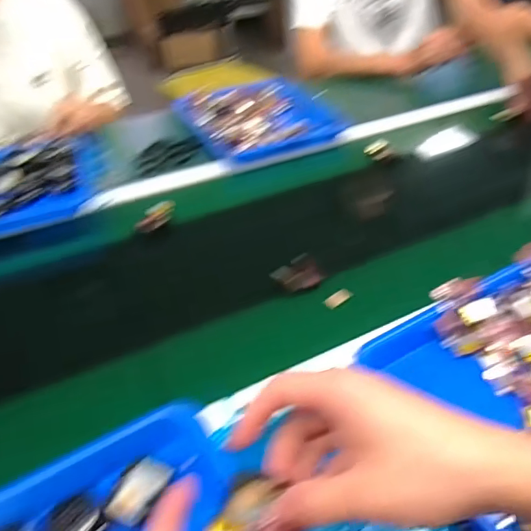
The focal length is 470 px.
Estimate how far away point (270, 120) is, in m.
0.914
